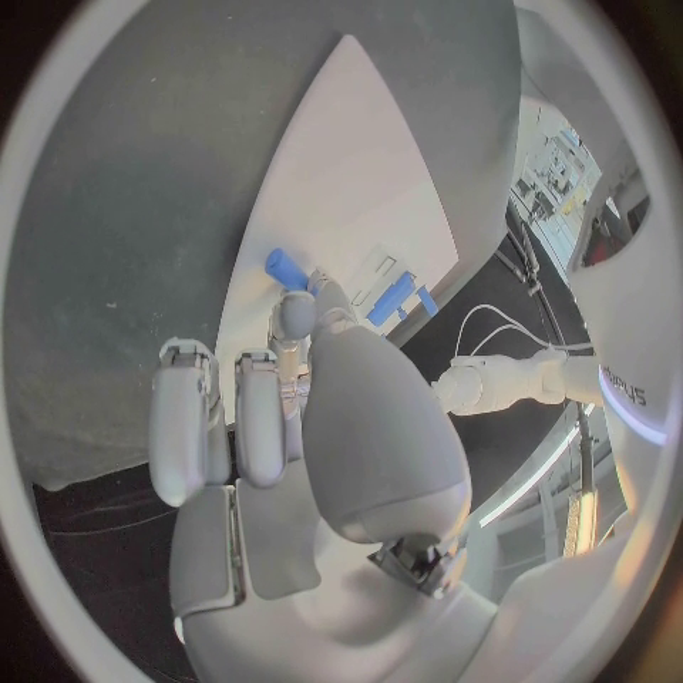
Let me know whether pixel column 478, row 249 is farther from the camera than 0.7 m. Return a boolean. False
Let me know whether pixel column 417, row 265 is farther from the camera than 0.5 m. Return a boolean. False
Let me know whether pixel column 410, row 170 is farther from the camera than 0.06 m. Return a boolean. True
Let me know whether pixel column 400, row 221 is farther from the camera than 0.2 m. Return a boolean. False
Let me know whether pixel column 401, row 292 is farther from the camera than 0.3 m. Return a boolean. False
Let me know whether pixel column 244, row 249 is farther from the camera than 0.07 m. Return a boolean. True
